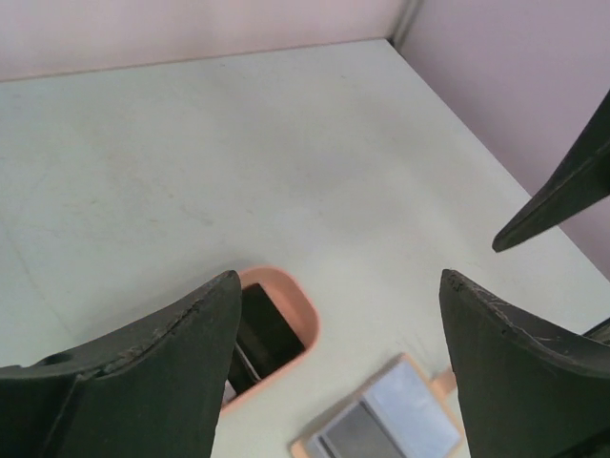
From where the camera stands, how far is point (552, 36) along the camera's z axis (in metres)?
0.61

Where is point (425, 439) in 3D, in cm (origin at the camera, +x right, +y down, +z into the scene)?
(11.8, 20.5, 38.8)

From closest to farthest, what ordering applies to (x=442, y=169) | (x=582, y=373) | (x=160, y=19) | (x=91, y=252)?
(x=582, y=373)
(x=91, y=252)
(x=160, y=19)
(x=442, y=169)

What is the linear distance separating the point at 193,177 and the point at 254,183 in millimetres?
72

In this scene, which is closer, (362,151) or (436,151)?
(362,151)

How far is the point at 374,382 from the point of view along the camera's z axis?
16.33 inches

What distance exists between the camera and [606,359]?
65 mm

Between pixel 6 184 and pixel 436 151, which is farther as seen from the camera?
pixel 436 151

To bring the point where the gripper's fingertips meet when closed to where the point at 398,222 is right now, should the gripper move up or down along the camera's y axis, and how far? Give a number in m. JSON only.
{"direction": "up", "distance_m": 0.027}

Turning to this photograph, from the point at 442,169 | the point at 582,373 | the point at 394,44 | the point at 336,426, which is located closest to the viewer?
the point at 582,373

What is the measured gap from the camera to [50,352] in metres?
0.37

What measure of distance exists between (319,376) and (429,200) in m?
0.31

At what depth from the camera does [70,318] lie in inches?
15.24

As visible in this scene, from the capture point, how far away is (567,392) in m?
0.06

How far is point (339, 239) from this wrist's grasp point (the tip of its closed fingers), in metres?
0.36

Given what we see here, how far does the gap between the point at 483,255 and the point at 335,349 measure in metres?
0.27

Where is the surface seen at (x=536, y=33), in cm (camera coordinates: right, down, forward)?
(37.4, -31.6, 62.7)

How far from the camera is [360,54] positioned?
752 millimetres

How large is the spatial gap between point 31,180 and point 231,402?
31.3 cm

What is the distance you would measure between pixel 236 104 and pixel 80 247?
287 millimetres

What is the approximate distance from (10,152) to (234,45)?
1.114 ft

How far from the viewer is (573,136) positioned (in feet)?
2.07

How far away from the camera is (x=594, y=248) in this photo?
26.07 inches

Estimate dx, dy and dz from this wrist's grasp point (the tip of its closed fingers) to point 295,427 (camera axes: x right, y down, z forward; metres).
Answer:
(-0.021, 0.165, 0.229)

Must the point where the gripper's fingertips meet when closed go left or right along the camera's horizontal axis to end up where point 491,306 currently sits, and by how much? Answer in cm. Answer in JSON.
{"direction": "right", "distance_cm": 3.4}

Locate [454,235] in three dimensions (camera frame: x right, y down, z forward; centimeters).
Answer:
(21.1, 0.9, 56.0)
